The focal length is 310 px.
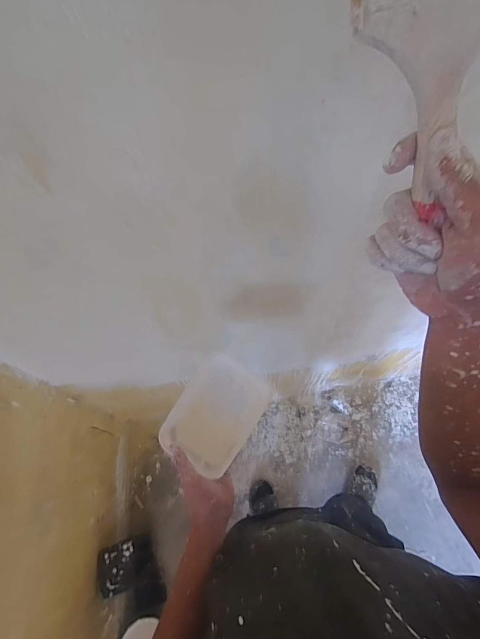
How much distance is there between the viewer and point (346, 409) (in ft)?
4.40

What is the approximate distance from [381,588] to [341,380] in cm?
114.5

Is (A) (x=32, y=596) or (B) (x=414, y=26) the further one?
(A) (x=32, y=596)

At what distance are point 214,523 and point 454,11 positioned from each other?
53.8 cm

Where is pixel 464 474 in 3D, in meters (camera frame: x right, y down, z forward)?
(0.215, 0.149, 0.297)

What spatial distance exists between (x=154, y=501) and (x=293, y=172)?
129.4cm

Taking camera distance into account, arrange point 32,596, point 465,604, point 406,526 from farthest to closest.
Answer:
point 406,526 → point 32,596 → point 465,604

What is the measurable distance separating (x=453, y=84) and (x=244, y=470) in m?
1.34

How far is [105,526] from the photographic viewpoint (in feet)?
3.37

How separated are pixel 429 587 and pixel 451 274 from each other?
0.703 ft

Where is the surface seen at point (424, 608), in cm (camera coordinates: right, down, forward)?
(11.6, 18.1, 19.4)

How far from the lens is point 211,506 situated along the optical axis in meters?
0.43

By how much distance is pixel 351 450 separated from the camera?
4.257ft

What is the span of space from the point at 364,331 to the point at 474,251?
82.9 cm

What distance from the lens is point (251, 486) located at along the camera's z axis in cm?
123.8

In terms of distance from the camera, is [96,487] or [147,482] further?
[147,482]

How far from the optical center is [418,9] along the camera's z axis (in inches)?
6.53

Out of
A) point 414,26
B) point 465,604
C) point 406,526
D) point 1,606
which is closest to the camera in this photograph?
point 414,26

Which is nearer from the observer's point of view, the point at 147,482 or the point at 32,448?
the point at 32,448

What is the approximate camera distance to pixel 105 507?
1.04 m

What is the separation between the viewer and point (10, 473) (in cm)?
66.8

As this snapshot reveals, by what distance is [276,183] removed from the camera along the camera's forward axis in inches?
24.49

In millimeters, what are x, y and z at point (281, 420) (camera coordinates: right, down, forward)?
(183, 446, 1365)
